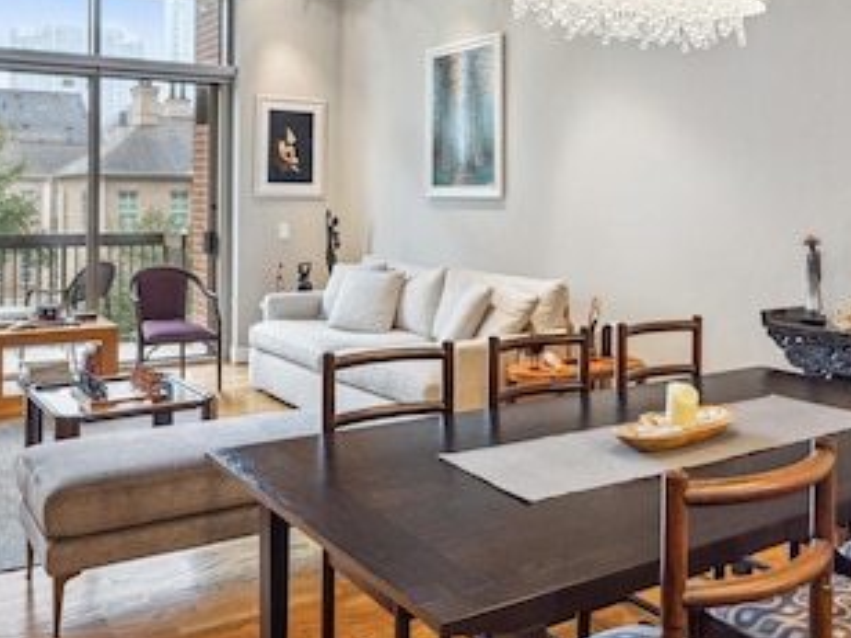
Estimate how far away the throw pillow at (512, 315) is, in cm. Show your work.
Edge pixels: (516, 288), (499, 337)
Actual size ≈ 27.8 cm
Size in pixels = √((516 − 499)² + (337 − 288)²) = 52 px
Focal length ≈ 920 px
Distance from the camera = focal length × actual size / size in pixels = 920 × 27.8 / 52 = 491.8 cm
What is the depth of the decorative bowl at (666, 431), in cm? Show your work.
Edge pixels: (616, 436), (732, 423)
Actual size ≈ 29.3 cm
Size in pixels = √((732 − 616)² + (436 − 423)²) = 117 px
Distance from the camera = focal length × actual size / size in pixels = 920 × 29.3 / 117 = 230.4 cm
